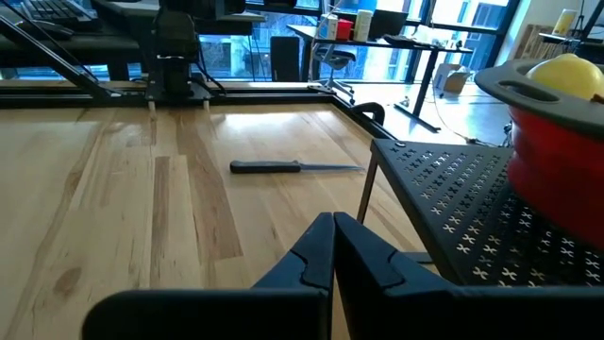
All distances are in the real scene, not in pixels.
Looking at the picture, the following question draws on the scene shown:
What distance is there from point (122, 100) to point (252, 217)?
0.44m

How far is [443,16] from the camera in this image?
4.25 m

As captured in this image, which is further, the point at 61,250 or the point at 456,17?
the point at 456,17

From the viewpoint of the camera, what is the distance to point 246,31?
1.07m

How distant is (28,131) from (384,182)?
1.876ft

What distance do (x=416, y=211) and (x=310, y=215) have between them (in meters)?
0.21

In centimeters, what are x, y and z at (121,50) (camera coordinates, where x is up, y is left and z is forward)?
(32.8, 50.8, 82.2)

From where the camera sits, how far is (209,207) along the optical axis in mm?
379

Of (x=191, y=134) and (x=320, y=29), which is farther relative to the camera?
(x=320, y=29)

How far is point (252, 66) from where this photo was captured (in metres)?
3.50

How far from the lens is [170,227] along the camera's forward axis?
34.1cm

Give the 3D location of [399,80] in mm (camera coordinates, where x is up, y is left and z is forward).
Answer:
(1250, -1263, 4214)

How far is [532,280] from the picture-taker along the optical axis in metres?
0.15

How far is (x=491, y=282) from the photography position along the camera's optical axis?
0.14m

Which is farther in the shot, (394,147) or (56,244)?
(56,244)

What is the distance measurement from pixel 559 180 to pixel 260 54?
3.64m

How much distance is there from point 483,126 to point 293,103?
3524 mm

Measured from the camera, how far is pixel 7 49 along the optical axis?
0.66 m

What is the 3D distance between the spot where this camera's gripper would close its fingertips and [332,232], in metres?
0.02

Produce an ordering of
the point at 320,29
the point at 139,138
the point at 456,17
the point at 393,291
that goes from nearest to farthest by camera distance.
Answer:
the point at 393,291
the point at 139,138
the point at 320,29
the point at 456,17

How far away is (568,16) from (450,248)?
17.148 feet

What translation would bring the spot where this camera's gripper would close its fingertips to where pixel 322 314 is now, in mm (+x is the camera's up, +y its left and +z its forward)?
(2, 9, -73)

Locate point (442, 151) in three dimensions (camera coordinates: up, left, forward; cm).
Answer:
(1.7, -11.8, 26.9)

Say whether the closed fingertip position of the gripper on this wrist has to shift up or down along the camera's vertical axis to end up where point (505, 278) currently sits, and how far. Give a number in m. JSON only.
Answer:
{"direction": "down", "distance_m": 0.033}

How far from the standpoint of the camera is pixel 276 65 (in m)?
3.23

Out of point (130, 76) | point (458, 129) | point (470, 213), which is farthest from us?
point (458, 129)

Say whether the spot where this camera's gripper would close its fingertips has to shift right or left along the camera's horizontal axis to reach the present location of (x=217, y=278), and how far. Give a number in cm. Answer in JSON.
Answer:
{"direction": "left", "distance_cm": 9.7}
